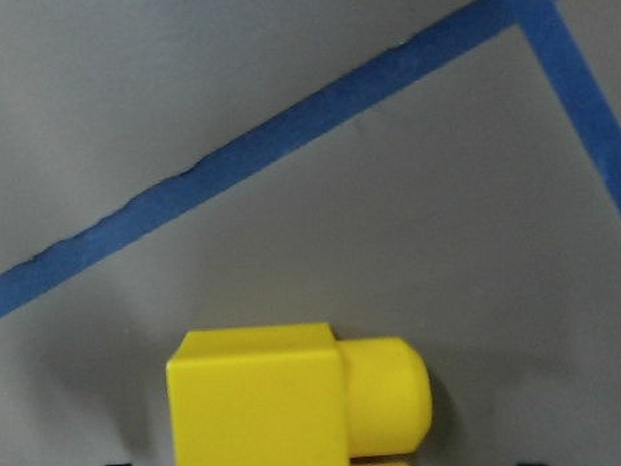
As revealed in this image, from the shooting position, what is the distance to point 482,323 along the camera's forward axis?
164mm

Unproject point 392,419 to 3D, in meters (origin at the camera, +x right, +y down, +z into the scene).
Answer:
(0.018, 0.042, 0.139)

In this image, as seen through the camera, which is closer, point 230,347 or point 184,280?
point 230,347

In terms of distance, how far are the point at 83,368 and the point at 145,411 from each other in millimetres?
20

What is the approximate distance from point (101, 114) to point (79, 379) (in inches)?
2.78

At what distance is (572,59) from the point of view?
0.160 metres

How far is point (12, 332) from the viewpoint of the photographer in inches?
6.40

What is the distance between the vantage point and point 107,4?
158 millimetres

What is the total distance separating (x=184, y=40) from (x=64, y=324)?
81mm

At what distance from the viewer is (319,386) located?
0.439 ft

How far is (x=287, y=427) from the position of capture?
0.438 feet

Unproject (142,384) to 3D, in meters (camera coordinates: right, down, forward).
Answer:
(-0.045, 0.041, 0.164)

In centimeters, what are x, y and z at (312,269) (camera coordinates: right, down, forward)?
(0.0, 1.0, 16.2)

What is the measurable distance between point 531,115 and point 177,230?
9.5 cm

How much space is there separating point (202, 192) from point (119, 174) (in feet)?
0.073

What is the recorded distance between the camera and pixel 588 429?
0.544ft

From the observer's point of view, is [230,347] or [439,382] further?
[439,382]

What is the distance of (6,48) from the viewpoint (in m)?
0.158

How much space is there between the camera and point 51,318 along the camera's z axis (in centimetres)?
16.2

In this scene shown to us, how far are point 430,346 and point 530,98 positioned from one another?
0.068 metres
